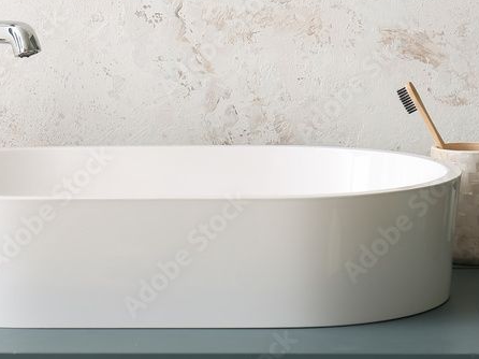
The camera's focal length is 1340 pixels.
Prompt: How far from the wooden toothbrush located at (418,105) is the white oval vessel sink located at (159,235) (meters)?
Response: 0.41 m

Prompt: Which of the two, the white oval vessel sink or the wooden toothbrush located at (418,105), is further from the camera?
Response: the wooden toothbrush

